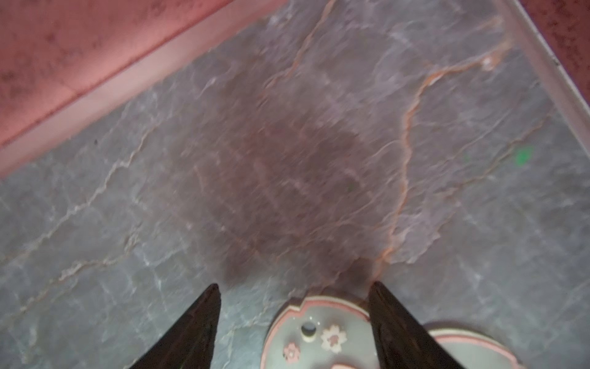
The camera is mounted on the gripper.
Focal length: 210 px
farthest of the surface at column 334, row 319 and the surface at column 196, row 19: The surface at column 196, row 19
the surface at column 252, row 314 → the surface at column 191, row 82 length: 4.6in
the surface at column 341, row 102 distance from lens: 4.1in
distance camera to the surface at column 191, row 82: 4.5in
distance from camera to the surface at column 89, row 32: 4.3in
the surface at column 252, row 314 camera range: 4.0in
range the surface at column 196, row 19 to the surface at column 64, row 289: 6.3in
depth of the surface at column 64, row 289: 4.4in
